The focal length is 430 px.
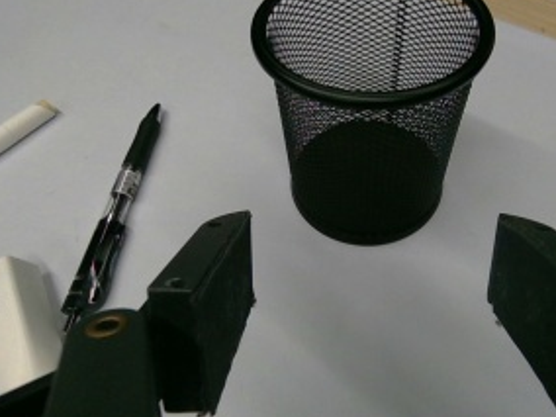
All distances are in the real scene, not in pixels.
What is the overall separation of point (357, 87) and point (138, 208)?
0.138 metres

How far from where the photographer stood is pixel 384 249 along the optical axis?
0.210 meters

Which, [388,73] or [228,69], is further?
[228,69]

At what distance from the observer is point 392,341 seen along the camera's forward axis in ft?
0.605

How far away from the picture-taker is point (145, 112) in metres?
0.290

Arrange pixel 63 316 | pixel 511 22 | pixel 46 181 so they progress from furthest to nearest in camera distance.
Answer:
pixel 511 22 > pixel 46 181 > pixel 63 316

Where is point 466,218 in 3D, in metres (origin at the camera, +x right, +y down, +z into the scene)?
(0.099, 0.005, 0.213)

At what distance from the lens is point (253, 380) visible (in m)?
0.185

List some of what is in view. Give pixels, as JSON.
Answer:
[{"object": "black mesh cup", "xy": [370, 100]}]

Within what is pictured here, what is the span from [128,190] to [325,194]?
0.115 meters

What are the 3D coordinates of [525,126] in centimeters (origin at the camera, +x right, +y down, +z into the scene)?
(15.0, -5.0, 24.1)

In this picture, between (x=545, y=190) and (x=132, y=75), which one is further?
(x=132, y=75)

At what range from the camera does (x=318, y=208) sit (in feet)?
0.678

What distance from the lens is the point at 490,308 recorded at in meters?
0.185

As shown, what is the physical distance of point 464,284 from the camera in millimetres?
193

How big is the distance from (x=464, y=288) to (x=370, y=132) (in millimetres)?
98

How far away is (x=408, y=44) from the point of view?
0.650 ft

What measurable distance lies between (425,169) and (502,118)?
0.114 metres
